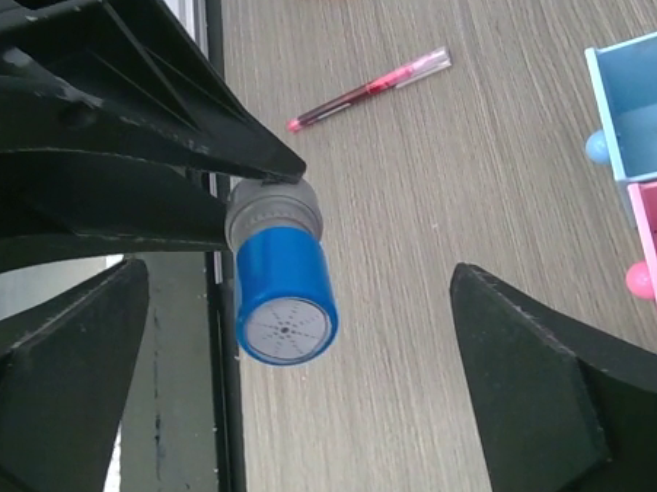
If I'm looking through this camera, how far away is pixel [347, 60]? 18.0 inches.
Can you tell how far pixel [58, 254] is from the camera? 6.7 inches.
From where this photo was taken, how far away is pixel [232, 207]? 7.3 inches.
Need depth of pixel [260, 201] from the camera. 7.0 inches.
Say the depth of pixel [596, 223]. 13.3 inches.
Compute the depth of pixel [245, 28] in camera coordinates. 20.9 inches.
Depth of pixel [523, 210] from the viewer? 14.2 inches.
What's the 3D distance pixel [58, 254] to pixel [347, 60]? 13.4 inches.
